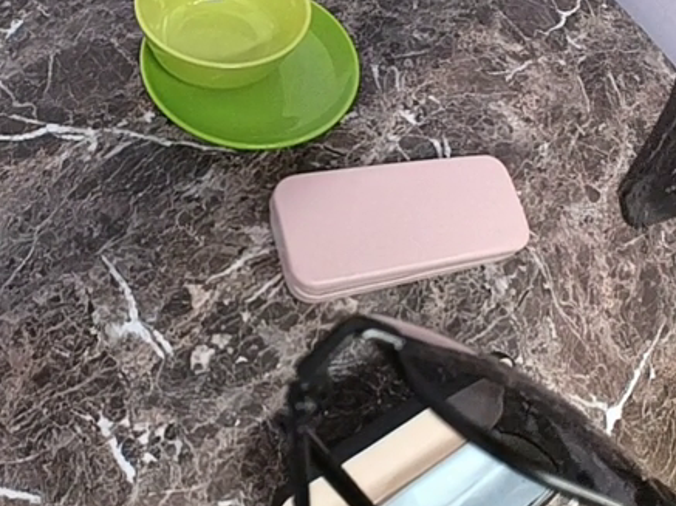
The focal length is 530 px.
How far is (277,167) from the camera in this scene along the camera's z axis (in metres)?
0.34

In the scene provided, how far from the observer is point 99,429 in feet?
0.84

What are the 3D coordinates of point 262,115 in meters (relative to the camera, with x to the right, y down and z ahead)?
(-0.049, -0.090, 0.339)

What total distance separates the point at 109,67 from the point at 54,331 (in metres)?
0.19

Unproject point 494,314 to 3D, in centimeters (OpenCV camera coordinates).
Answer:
(10.5, 4.1, 34.4)

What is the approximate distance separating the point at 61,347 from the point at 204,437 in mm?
95

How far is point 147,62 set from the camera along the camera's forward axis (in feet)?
1.04

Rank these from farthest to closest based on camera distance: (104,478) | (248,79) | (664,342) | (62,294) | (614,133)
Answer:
1. (614,133)
2. (664,342)
3. (248,79)
4. (62,294)
5. (104,478)

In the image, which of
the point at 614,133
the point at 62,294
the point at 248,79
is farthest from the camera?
the point at 614,133

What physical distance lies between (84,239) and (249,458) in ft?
0.52

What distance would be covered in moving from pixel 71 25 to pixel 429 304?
1.061 ft

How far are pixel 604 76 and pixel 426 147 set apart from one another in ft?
0.81

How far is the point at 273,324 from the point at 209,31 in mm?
206

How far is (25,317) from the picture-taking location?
264mm

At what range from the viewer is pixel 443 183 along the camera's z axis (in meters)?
0.33

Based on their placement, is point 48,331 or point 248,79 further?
point 248,79

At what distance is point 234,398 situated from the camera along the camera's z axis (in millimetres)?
283

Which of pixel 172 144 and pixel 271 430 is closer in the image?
pixel 271 430

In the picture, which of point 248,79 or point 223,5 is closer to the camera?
point 248,79

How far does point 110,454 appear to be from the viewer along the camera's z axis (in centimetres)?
25.4

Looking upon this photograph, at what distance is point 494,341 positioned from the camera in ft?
1.10

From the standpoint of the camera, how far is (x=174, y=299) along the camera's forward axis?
29.2 cm

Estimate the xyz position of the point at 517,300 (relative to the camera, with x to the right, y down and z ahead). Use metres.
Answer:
(0.124, 0.032, 0.352)
